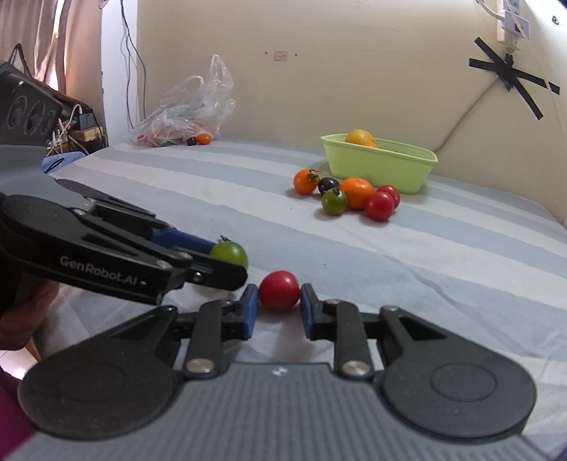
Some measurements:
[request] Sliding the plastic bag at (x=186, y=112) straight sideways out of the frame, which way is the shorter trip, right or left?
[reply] Left
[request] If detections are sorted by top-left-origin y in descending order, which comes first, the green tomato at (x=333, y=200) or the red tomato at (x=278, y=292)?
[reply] The red tomato
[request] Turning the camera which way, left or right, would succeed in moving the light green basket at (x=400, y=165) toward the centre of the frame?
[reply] Right
